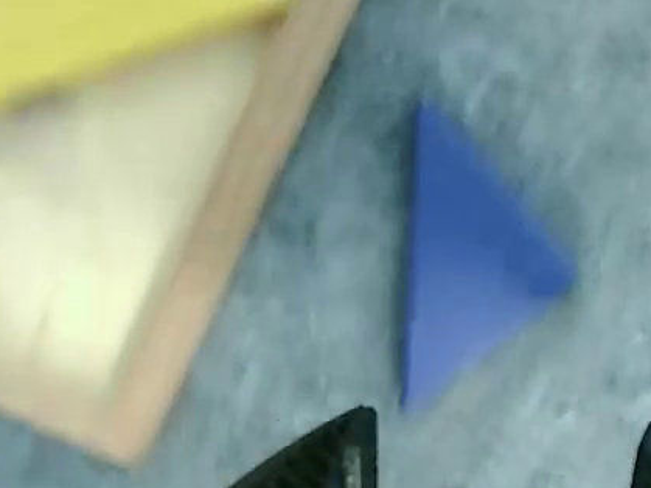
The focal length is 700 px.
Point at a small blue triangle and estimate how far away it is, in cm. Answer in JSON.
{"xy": [488, 269], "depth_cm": 13.6}
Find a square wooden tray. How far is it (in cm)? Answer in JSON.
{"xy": [115, 425], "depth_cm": 14.9}
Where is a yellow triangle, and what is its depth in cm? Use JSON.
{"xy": [22, 10], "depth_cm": 12.2}
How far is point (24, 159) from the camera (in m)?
0.139
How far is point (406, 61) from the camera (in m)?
0.134
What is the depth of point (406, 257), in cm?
14.5
